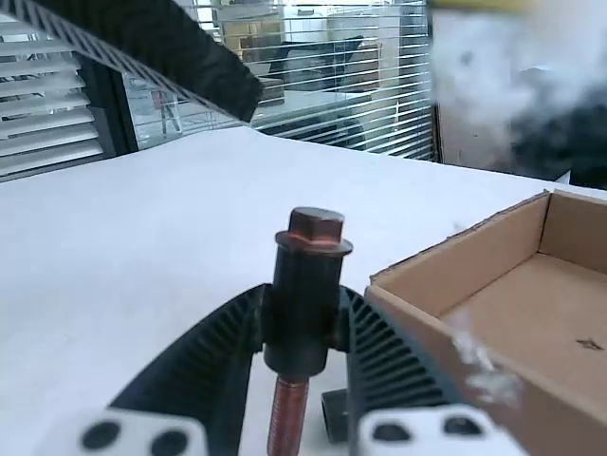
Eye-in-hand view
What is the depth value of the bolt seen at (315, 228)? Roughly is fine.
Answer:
About 108 mm
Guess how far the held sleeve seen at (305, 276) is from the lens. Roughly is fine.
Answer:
About 109 mm
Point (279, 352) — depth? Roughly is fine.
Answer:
About 117 mm
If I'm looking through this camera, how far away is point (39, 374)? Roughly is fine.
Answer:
About 203 mm
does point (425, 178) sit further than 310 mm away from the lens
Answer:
Yes
